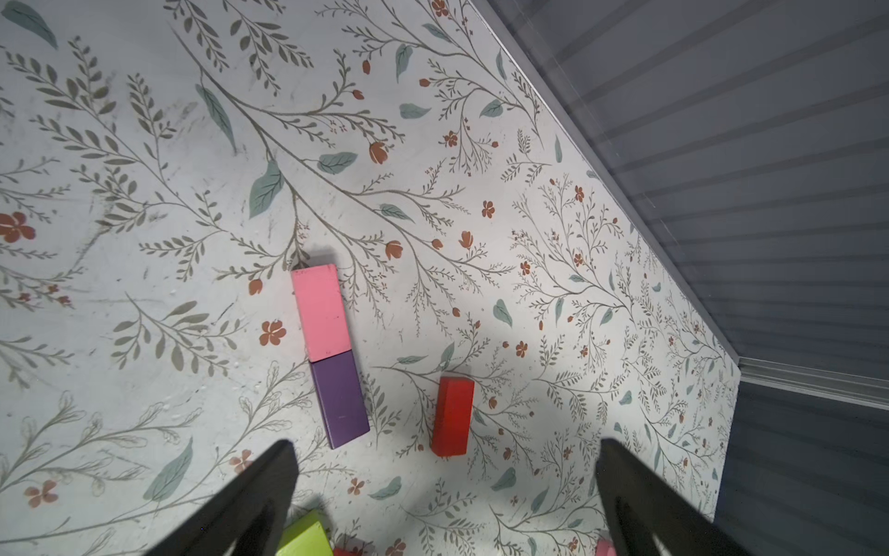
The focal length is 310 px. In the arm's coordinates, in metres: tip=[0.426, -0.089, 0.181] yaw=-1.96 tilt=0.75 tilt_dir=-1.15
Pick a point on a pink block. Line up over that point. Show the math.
Pink block: at (320, 313)
Spot straight below the gripper: (331, 364)
Gap right in the picture ≈ -0.008 m
Gap up in the picture ≈ 0.033 m
Picture right, in the arm's axes = (cos(yaw), sin(yaw)) = (cos(-1.96), sin(-1.96)) = (-0.379, -0.925)
Picture up, in the arm's axes = (-sin(yaw), cos(yaw)) = (0.925, -0.379)
Move = gap right · picture right + gap up · picture up = -0.008 · (-0.379, -0.925) + 0.033 · (0.925, -0.379) = (0.034, -0.005) m
New position = tip + move = (0.426, -0.089) + (0.034, -0.005) = (0.460, -0.094) m
Distance to move = √(0.034² + (-0.005)²) = 0.034 m
Already lined up (within 0.02 m)? 0.034 ≥ 0.02, so no
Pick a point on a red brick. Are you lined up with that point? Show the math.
Red brick: at (452, 416)
Spot straight below the gripper: (331, 364)
Gap right in the picture ≈ 0.101 m
Gap up in the picture ≈ -0.053 m
Picture right, in the arm's axes = (cos(yaw), sin(yaw)) = (cos(-1.96), sin(-1.96)) = (-0.379, -0.925)
Picture up, in the arm's axes = (-sin(yaw), cos(yaw)) = (0.925, -0.379)
Move = gap right · picture right + gap up · picture up = 0.101 · (-0.379, -0.925) + (-0.053) · (0.925, -0.379) = (-0.087, -0.073) m
New position = tip + move = (0.426, -0.089) + (-0.087, -0.073) = (0.339, -0.162) m
Distance to move = √((-0.087)² + (-0.073)²) = 0.114 m
Lined up (within 0.02 m)? 0.114 ≥ 0.02, so no
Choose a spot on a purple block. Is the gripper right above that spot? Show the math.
Purple block: at (339, 400)
Spot straight below the gripper: (331, 364)
Gap right in the picture ≈ 0.005 m
Gap up in the picture ≈ -0.024 m
Picture right, in the arm's axes = (cos(yaw), sin(yaw)) = (cos(-1.96), sin(-1.96)) = (-0.379, -0.925)
Picture up, in the arm's axes = (-sin(yaw), cos(yaw)) = (0.925, -0.379)
Move = gap right · picture right + gap up · picture up = 0.005 · (-0.379, -0.925) + (-0.024) · (0.925, -0.379) = (-0.024, 0.004) m
New position = tip + move = (0.426, -0.089) + (-0.024, 0.004) = (0.402, -0.085) m
Distance to move = √((-0.024)² + 0.004²) = 0.024 m
Lined up (within 0.02 m)? 0.024 ≥ 0.02, so no
